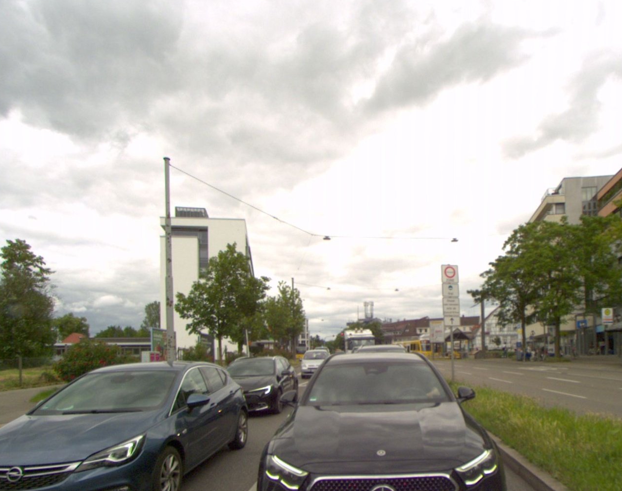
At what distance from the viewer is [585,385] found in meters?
16.7

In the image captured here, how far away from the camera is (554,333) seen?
140ft

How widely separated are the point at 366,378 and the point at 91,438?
2719mm

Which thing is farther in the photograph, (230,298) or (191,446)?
(230,298)

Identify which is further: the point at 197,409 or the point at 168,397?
the point at 168,397

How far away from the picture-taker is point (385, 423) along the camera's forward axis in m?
3.85

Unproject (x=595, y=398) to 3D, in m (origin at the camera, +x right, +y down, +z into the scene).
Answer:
(9.11, 4.72, 12.55)

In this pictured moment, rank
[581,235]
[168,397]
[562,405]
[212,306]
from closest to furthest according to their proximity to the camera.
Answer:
[168,397], [562,405], [212,306], [581,235]

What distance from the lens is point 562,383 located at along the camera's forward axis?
1749 centimetres

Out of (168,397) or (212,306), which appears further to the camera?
(212,306)

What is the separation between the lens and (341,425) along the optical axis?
377 cm

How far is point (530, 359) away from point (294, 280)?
31.4 m

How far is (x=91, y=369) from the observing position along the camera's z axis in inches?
620

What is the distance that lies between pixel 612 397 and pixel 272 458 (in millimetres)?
13937

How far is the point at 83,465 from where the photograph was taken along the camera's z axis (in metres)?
3.77

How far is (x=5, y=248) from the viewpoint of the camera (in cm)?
5689

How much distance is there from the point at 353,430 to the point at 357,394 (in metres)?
2.32

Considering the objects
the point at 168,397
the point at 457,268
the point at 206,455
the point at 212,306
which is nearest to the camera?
the point at 206,455

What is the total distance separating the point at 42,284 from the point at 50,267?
2.89 metres

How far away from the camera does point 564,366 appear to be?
1158 inches

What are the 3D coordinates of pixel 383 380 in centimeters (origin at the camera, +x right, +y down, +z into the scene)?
(78, 142, 452)

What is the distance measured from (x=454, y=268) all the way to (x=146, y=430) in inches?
458

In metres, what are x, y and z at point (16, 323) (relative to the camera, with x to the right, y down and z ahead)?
(-30.73, 8.78, 51.57)
